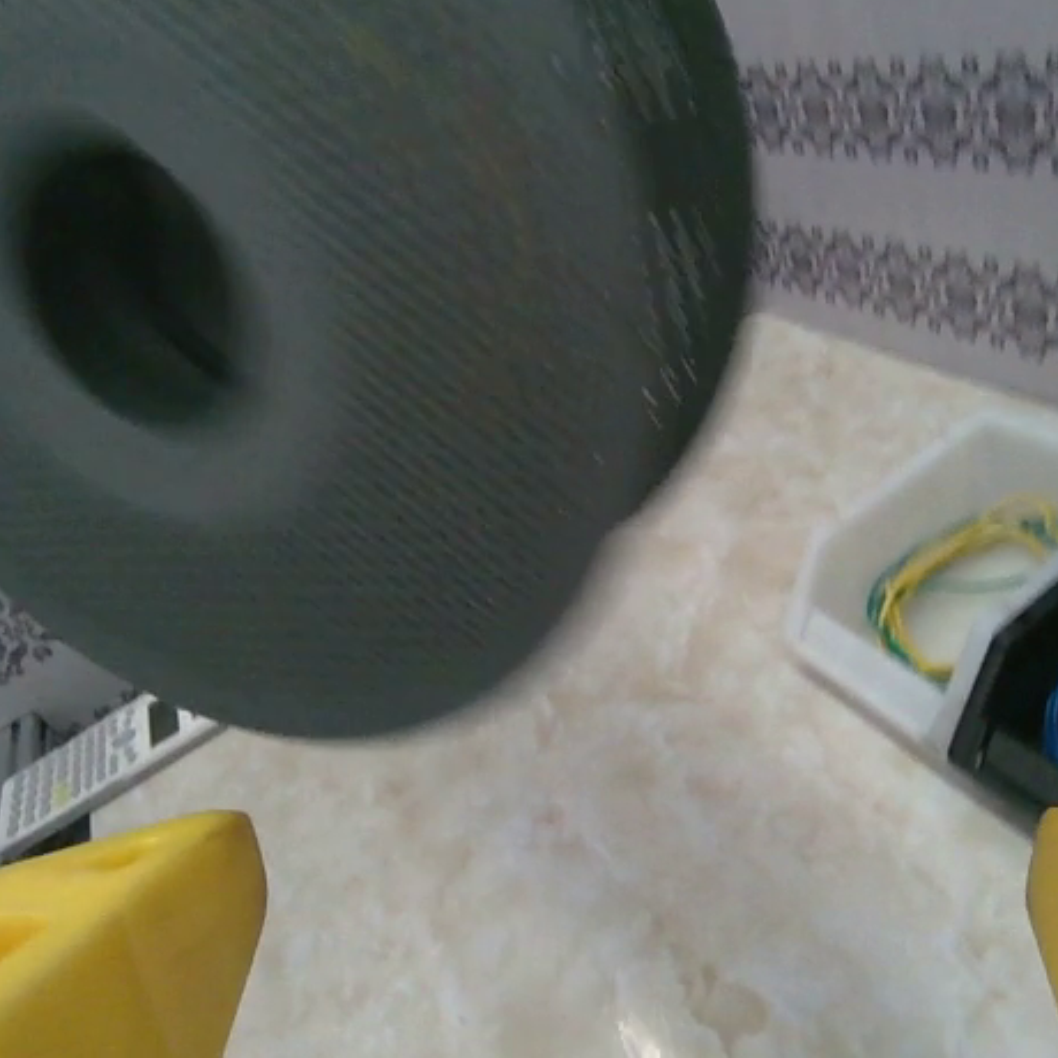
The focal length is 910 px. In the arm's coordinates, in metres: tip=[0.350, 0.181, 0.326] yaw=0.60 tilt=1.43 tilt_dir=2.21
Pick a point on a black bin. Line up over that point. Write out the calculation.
Black bin: pixel (987, 725)
Where the gripper would land: below the image
Offset right in the image ≈ 0.079 m
Offset up in the image ≈ 0.221 m
Image right, in the arm's axes = (cos(yaw), sin(yaw)) = (cos(0.60), sin(0.60)) = (0.825, 0.565)
Image up, in the arm's axes = (-sin(yaw), cos(yaw)) = (-0.565, 0.825)
Move = offset right × image right + offset up × image up = 0.079 × (0.825, 0.565) + 0.221 × (-0.565, 0.825) = (-0.060, 0.227) m
New position = tip + move = (0.350, 0.181) + (-0.060, 0.227) = (0.290, 0.408) m
Distance to move = √((-0.060)² + 0.227²) = 0.235 m
Lined up before moving (within 0.02 m)? 0.235 ≥ 0.02, so no
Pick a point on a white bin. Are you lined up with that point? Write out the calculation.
White bin: pixel (861, 557)
Where the gripper would land: below the image
Offset right in the image ≈ 0.049 m
Offset up in the image ≈ 0.350 m
Image right, in the arm's axes = (cos(yaw), sin(yaw)) = (cos(0.60), sin(0.60)) = (0.825, 0.565)
Image up, in the arm's axes = (-sin(yaw), cos(yaw)) = (-0.565, 0.825)
Move = offset right × image right + offset up × image up = 0.049 × (0.825, 0.565) + 0.350 × (-0.565, 0.825) = (-0.157, 0.316) m
New position = tip + move = (0.350, 0.181) + (-0.157, 0.316) = (0.193, 0.497) m
Distance to move = √((-0.157)² + 0.316²) = 0.353 m
Lined up (within 0.02 m)? 0.353 ≥ 0.02, so no
